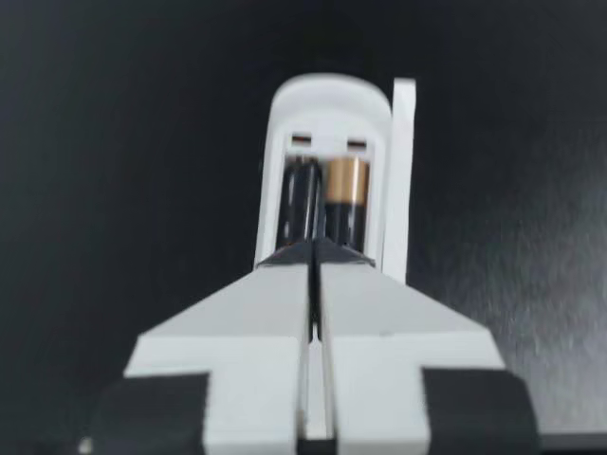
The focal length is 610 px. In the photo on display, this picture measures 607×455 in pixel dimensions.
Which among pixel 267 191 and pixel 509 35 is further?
pixel 509 35

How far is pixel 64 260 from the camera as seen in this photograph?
23.6cm

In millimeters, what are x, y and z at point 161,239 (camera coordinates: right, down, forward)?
(-63, 6, 238)

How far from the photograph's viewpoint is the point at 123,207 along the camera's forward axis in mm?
240

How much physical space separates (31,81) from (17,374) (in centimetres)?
11.9

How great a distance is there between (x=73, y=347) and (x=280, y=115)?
0.12 meters

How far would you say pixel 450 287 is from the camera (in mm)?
236

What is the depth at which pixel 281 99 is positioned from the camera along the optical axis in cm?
23.6

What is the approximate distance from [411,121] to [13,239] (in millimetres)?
166

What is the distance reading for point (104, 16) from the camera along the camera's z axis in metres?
0.26

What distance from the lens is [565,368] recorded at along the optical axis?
0.754 feet

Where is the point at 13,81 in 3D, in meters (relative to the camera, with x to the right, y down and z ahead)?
(-0.129, -0.059, 0.252)

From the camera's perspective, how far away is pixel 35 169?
0.24 metres

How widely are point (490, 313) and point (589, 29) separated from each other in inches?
5.18

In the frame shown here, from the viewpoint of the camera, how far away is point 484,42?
25.8 centimetres

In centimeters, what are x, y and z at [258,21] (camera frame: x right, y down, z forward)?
(-2.7, -8.7, 25.9)

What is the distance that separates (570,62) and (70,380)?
239 millimetres

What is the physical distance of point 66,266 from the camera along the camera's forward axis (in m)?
0.23

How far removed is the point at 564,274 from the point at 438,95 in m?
0.09
